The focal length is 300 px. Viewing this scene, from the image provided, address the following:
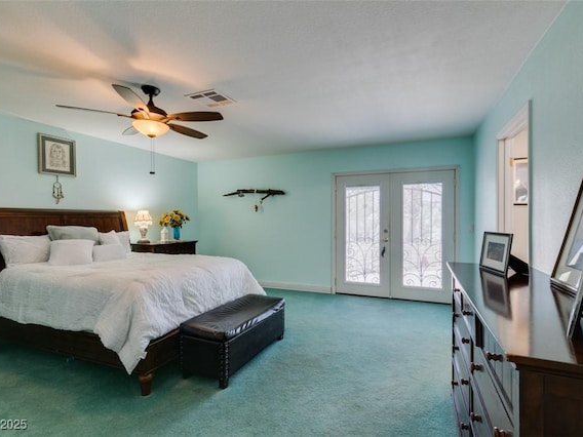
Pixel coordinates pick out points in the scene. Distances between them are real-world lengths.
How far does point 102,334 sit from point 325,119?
9.71ft

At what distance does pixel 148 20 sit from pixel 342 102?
1.80m

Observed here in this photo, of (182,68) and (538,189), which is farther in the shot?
(182,68)

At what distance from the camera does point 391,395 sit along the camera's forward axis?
2.18m

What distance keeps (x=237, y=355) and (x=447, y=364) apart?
1.83m

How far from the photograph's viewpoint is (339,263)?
497 centimetres

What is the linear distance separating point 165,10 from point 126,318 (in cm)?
203

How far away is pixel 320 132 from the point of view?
13.1 feet

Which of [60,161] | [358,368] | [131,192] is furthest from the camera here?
[131,192]

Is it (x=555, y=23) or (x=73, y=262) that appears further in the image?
(x=73, y=262)

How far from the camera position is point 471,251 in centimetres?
412

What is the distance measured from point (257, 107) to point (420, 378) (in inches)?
114

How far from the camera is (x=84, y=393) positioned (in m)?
2.25

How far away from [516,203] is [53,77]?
4.21 meters

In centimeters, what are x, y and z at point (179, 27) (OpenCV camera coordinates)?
(-66, -113, 177)

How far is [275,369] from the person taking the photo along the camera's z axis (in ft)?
8.40

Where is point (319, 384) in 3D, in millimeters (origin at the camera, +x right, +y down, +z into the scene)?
(226, 1307, 2338)

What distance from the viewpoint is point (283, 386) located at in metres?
2.31

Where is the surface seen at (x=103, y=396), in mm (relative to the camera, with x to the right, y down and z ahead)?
(-1378, 1306, 2209)

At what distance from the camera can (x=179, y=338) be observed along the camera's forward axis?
8.14ft

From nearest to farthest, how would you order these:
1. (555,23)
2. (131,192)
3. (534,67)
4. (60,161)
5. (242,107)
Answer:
(555,23) → (534,67) → (242,107) → (60,161) → (131,192)

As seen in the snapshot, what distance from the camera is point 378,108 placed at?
3.08 m

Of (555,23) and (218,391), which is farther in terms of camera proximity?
(218,391)
